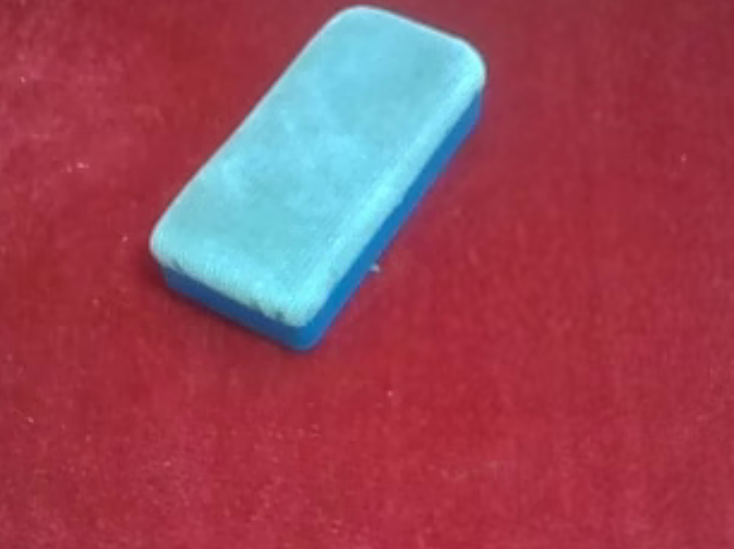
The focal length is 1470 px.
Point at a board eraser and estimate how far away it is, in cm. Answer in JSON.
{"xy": [274, 231], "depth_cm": 42.1}
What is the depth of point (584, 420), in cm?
41.2
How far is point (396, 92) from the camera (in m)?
0.448
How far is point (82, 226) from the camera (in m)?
0.463
